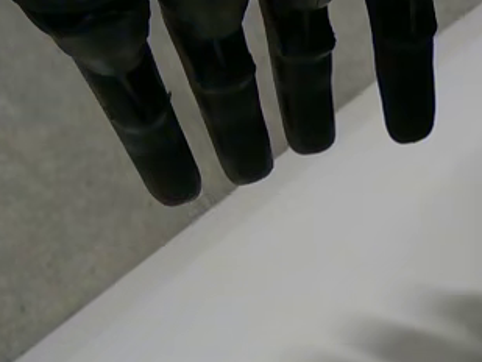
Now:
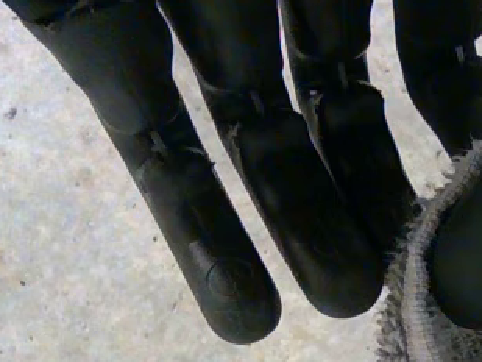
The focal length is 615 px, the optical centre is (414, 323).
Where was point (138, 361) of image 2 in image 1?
out of view
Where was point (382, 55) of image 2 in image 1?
out of view
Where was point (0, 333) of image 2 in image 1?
out of view
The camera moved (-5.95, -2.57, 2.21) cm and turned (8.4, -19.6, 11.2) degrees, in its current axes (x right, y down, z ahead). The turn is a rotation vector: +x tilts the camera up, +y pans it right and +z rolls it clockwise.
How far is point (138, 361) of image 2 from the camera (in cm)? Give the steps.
In image 1: out of view, so can't triangulate
Depth by eye ≈ 58.6 cm
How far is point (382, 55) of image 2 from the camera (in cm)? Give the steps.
In image 1: out of view, so can't triangulate
Depth by eye ≈ 66.8 cm
